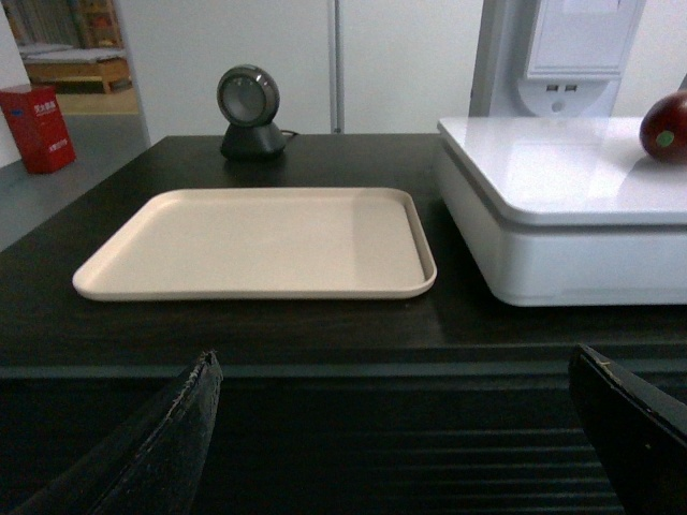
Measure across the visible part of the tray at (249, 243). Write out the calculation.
Real span ≈ 30.6 cm
Edges: (103, 244), (426, 242)
Span in pixels = √((426 - 103)² + (244 - 242)²) = 323 px
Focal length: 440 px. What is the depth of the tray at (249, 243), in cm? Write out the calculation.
Depth = focal length × real span / span in pixels = 440 × 30.6 / 323 = 41.7 cm
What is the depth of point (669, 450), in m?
0.07
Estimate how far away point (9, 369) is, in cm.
30.3
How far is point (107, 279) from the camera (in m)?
0.38
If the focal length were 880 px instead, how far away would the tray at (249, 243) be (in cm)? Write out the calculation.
Depth = focal length × real span / span in pixels = 880 × 30.6 / 323 = 83.4 cm
